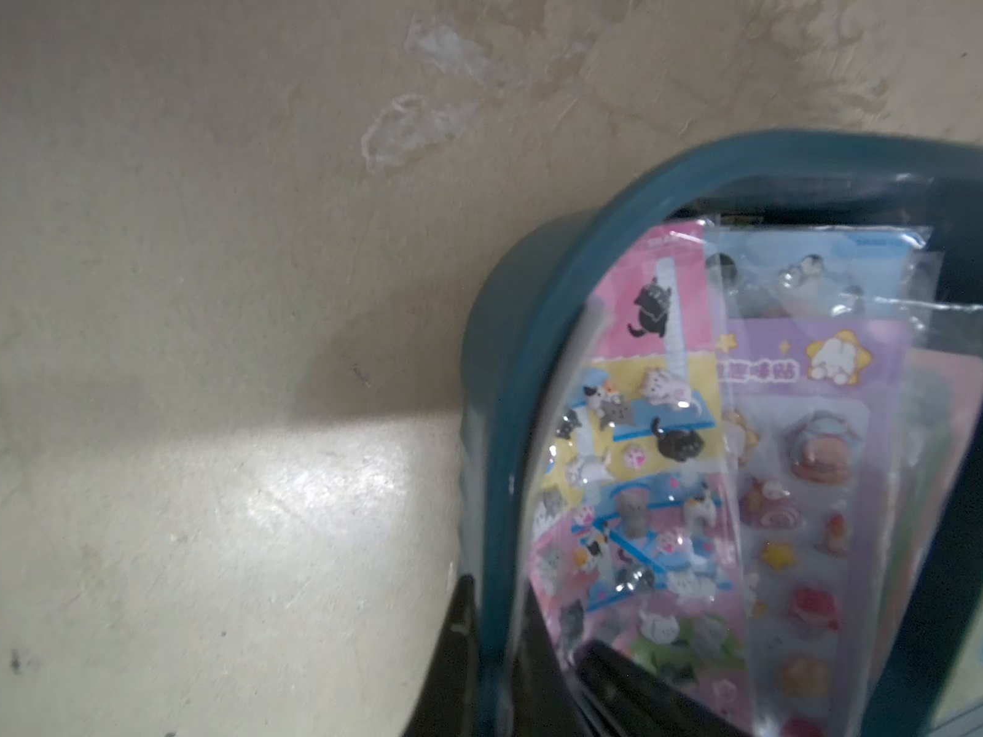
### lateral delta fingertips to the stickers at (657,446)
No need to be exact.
Right: 2 in.

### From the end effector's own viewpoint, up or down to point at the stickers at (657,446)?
Up.

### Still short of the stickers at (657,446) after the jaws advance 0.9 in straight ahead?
Yes.

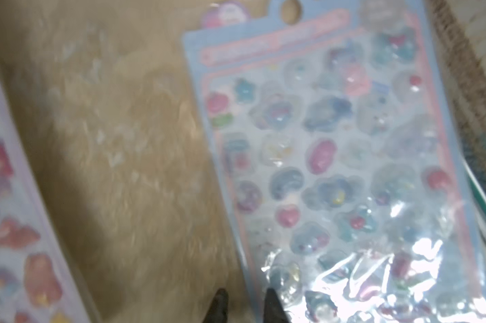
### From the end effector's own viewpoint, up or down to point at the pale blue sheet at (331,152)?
Up.

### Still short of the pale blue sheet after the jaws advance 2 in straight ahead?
No.

